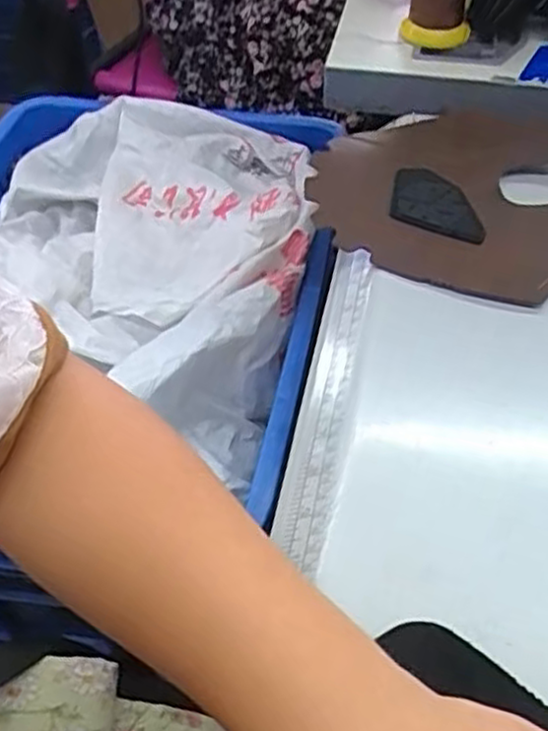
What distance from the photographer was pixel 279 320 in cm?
62.5

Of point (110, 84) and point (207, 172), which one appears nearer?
point (207, 172)

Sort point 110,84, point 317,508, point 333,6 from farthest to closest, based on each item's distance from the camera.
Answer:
point 110,84 → point 333,6 → point 317,508

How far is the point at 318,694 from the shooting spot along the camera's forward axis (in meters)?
0.233

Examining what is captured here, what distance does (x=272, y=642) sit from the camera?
242mm

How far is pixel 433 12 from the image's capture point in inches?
24.20

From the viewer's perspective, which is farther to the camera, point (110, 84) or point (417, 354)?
point (110, 84)

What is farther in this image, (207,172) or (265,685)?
(207,172)

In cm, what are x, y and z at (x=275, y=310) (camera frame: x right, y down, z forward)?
(0.2, -4.6, 62.1)

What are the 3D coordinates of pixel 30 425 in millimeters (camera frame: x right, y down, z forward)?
(-96, 24, 296)

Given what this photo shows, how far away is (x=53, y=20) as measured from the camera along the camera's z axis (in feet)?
3.629

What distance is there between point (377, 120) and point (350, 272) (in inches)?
7.63

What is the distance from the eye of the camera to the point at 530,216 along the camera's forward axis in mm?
494

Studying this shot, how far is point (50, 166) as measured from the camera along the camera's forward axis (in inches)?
32.84

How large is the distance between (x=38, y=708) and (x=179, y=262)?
1.426ft

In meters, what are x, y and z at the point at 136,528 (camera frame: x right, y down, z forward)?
(-0.050, 0.059, 0.265)

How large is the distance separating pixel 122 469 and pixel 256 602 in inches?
2.98

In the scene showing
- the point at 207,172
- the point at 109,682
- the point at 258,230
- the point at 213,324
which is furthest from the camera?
the point at 207,172

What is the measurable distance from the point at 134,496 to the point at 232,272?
396 millimetres

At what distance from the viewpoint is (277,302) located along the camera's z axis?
62.6 cm

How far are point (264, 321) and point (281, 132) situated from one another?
33.5 centimetres

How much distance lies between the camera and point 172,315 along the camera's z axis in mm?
655

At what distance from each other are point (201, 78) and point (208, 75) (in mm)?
10
